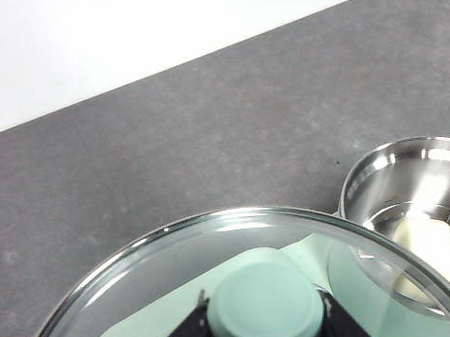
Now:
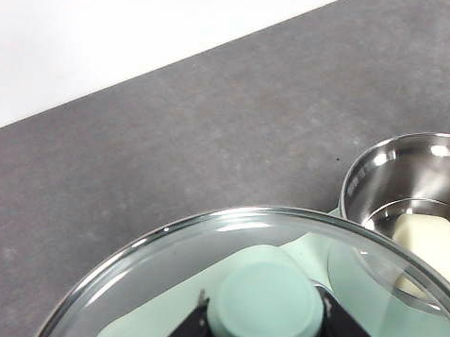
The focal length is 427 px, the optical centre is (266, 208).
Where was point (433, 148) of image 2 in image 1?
[432, 152]
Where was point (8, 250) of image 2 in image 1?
[9, 254]
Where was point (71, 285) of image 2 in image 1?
[70, 286]
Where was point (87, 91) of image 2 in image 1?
[88, 94]
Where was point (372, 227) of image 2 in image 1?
[372, 229]
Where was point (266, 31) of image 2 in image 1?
[266, 35]
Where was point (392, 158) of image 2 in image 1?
[392, 161]
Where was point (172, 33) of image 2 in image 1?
[172, 37]
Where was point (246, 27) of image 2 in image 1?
[246, 31]
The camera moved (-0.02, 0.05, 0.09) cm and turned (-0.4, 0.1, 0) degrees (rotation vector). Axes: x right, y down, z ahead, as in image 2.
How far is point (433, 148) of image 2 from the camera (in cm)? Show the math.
Same point in image 1: (432, 152)
Lens distortion: small
Corrected for the turn = (432, 152) rotated by (0.4, -0.1, 0) degrees = (431, 149)
Parallax in x = 431 − 433 = -2 px, too small to triangulate
Estimated depth ≈ 34.7 cm
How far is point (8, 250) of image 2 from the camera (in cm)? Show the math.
Same point in image 1: (9, 254)
Lens distortion: small
Corrected for the turn = (9, 254) rotated by (0.4, -0.1, 0) degrees = (8, 251)
Parallax in y = 251 − 250 = 1 px, too small to triangulate
Estimated depth ≈ 44.3 cm
